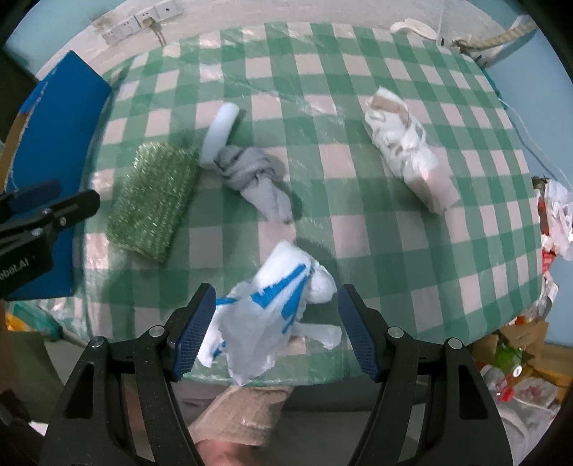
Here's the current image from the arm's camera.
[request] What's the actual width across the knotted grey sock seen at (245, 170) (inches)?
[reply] 1.2 in
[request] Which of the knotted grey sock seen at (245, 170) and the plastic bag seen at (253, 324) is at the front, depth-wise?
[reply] The plastic bag
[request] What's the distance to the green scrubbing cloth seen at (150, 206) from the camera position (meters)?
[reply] 0.170 m
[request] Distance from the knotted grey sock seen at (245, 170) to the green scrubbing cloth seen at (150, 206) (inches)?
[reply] 3.6 in
